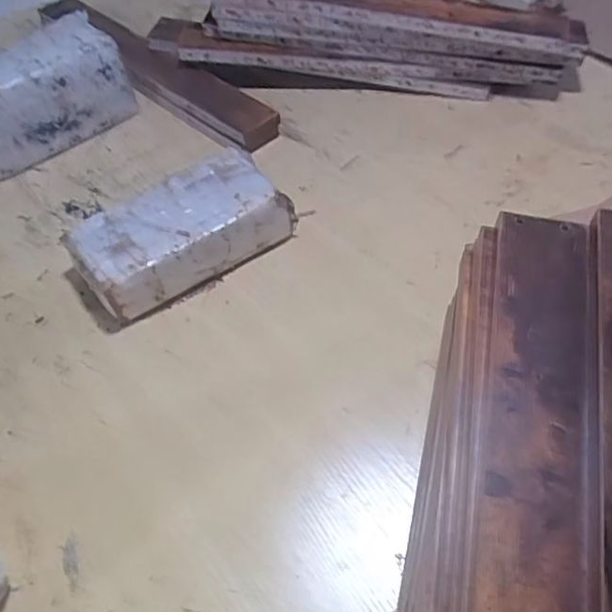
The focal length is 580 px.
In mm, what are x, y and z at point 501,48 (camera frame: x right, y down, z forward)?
(245, -318, 756)

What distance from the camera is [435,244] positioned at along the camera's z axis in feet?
2.10

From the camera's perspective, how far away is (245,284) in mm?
622

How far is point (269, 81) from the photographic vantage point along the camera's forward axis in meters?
0.85

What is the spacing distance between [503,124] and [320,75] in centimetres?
25.8

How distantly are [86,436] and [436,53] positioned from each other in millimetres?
640

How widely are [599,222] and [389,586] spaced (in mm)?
294

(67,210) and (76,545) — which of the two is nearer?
(76,545)

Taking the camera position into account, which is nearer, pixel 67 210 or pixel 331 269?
pixel 331 269

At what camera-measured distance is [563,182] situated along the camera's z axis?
68.5cm

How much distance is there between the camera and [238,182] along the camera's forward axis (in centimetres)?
62.7

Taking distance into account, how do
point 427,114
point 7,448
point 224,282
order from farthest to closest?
point 427,114, point 224,282, point 7,448

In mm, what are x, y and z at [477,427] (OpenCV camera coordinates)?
(100, 71, 330)

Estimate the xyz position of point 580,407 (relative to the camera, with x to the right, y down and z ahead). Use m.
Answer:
(0.159, 0.059, 0.325)

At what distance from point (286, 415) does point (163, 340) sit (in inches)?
5.91

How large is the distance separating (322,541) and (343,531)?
0.02 m

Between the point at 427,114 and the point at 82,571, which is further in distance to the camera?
the point at 427,114

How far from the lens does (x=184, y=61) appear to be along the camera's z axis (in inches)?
32.75

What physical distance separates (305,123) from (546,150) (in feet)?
1.02

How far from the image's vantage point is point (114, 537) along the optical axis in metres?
0.45

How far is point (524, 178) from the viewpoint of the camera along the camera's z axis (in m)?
0.68

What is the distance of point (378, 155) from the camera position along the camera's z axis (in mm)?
759

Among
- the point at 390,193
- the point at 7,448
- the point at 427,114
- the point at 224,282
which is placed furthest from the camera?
the point at 427,114
